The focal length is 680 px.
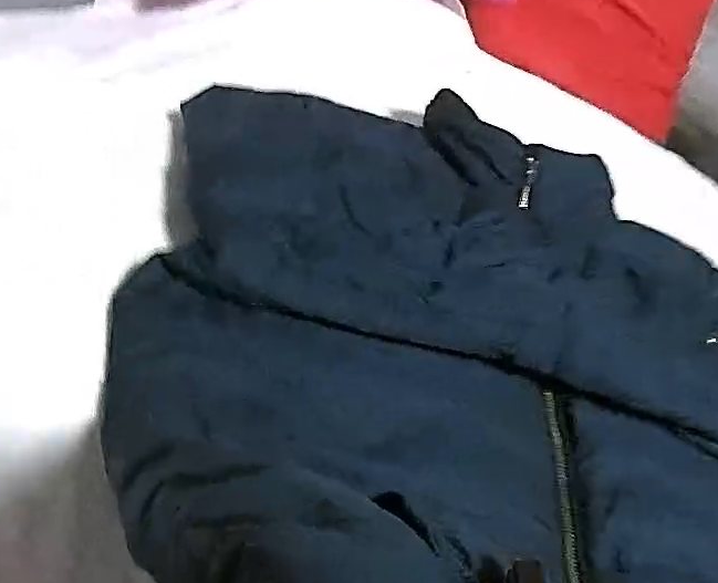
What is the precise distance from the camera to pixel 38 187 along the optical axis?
373mm

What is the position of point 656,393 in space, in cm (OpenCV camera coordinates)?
(18.4, 6.0, 39.0)

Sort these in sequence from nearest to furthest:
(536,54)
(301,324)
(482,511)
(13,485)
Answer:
(13,485), (482,511), (301,324), (536,54)

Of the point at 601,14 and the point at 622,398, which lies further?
the point at 601,14

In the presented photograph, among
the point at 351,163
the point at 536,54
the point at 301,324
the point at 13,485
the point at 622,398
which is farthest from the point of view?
the point at 536,54

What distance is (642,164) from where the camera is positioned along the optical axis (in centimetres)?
83.6

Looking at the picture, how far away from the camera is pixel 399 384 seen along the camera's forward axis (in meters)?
0.33

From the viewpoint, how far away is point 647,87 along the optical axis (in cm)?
99.6

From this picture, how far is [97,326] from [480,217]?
0.24 m

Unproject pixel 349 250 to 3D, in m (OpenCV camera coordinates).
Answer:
(-0.005, -0.022, 0.359)

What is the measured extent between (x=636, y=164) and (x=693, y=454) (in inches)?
20.88

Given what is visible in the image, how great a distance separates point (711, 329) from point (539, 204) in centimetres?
16.8

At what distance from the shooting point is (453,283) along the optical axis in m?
0.37

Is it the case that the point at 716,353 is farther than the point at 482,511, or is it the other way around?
the point at 716,353

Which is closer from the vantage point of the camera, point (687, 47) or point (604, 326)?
point (604, 326)

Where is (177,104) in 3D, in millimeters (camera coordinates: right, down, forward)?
(-136, -141, 481)

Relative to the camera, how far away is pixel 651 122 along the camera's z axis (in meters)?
1.01

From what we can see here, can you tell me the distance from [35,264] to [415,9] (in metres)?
0.56

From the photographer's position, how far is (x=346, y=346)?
1.114 ft

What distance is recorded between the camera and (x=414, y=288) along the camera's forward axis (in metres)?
0.36

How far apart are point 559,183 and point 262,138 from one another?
0.792 ft

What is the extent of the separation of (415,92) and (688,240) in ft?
1.16

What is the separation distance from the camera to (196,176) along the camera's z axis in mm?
379
